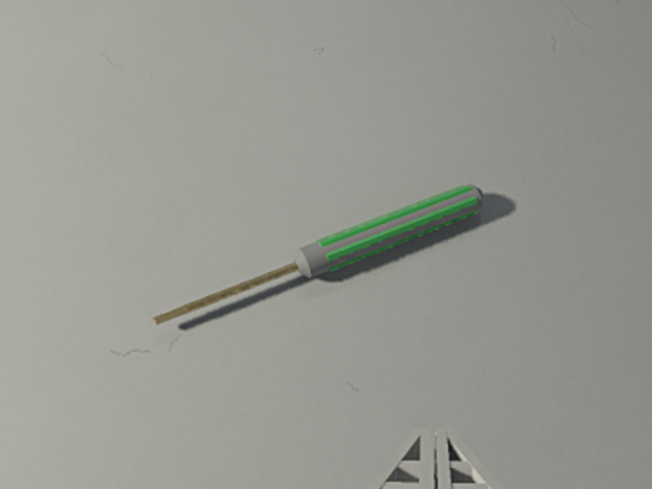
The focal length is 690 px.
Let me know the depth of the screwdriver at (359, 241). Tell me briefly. Measured from the camera, the screwdriver at (359, 241) is 25.0 cm away.
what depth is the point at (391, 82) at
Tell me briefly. In camera coordinates, the point at (391, 82) has a depth of 30.0 cm.
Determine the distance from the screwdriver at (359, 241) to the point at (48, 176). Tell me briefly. The screwdriver at (359, 241) and the point at (48, 176) are 11.7 cm apart.
